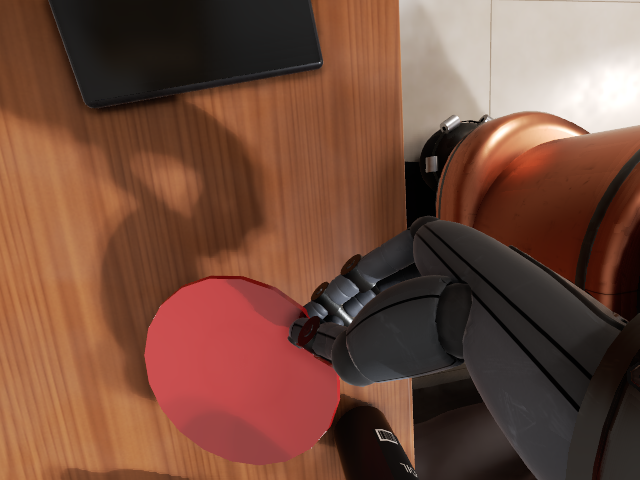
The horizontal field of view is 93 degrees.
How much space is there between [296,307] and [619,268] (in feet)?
1.291

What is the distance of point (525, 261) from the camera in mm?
77

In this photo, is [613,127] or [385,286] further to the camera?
[613,127]

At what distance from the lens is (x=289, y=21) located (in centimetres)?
19.3

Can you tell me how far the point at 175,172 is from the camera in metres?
0.204

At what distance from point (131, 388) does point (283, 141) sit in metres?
0.208

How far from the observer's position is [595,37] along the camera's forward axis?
0.831 metres

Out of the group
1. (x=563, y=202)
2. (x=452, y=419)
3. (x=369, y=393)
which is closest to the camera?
(x=369, y=393)

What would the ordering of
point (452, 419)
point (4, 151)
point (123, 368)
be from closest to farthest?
point (4, 151) → point (123, 368) → point (452, 419)

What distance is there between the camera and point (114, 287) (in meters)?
0.208

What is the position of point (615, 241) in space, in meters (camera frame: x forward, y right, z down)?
(0.339, 0.327, 0.002)

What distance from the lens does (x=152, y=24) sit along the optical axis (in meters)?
0.180

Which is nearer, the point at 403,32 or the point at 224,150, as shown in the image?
the point at 224,150

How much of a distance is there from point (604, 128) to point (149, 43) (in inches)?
46.20

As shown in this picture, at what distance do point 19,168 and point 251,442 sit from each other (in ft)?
0.708

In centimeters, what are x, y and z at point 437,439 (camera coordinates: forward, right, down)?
(52.9, 20.3, 34.5)

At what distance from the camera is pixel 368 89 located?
8.57 inches

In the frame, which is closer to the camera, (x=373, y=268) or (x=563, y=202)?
(x=373, y=268)

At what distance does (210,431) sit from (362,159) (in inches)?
7.89

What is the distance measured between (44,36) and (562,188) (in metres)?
0.551

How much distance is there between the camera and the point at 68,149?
0.626ft

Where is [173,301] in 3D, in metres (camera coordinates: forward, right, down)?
(0.162, -0.077, 0.033)

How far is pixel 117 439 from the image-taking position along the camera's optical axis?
0.225 meters
